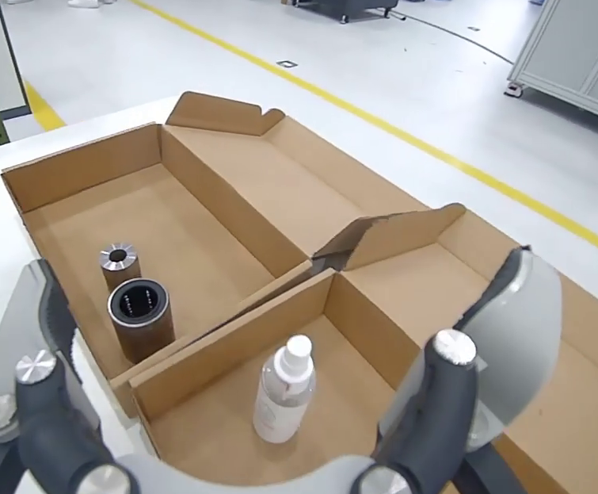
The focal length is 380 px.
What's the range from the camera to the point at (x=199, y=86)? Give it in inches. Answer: 79.6in
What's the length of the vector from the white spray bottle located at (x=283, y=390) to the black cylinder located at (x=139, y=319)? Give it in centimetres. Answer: 13.4cm
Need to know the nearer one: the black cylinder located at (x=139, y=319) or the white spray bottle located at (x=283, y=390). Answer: The white spray bottle
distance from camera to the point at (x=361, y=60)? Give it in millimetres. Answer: 2544mm
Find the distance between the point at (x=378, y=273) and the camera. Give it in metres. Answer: 0.389m
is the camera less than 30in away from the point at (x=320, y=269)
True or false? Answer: True
